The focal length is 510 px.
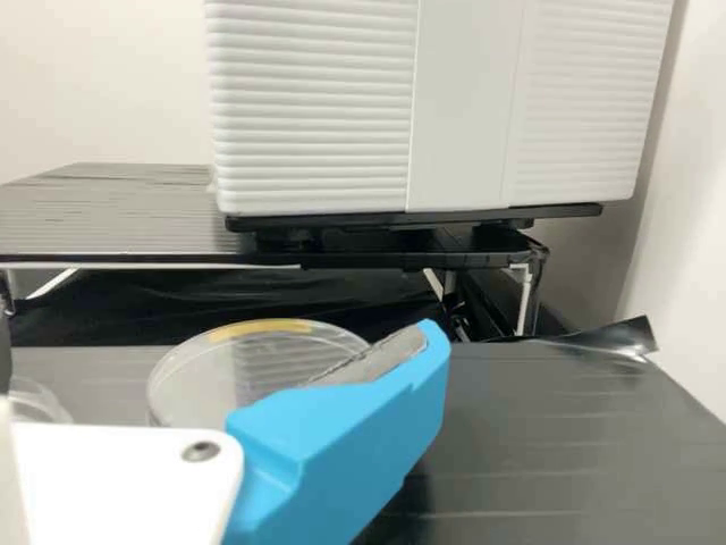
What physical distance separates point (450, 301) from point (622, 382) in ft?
1.424

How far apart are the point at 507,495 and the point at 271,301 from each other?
22.85 inches

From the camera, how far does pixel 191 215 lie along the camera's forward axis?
0.530 m

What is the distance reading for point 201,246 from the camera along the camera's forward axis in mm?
422

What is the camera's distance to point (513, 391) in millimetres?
209

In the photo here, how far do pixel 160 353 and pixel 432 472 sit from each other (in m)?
0.143

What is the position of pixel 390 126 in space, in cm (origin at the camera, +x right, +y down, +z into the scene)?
(1.8, -9.4, 33.4)

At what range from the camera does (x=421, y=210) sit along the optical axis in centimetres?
36.0

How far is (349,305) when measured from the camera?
0.703m

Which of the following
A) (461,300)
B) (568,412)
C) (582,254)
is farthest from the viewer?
(461,300)

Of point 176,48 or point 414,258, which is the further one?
point 176,48

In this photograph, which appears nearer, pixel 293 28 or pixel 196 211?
pixel 293 28

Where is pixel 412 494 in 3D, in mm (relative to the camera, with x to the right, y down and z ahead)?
(15, 68, 157)

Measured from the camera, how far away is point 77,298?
68.5cm

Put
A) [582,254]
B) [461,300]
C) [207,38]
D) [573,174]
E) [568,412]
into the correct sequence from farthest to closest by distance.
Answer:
[461,300] → [582,254] → [573,174] → [207,38] → [568,412]

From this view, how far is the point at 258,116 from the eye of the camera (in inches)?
12.51

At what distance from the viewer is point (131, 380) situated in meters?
0.218

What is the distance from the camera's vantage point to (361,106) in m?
0.326

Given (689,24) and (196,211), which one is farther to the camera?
(196,211)

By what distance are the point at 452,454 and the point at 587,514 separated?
43mm

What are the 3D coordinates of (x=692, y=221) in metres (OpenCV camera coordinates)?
(0.231, -0.035, 0.361)

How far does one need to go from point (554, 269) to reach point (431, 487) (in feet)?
1.375

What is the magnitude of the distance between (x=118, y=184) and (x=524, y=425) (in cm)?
64.9
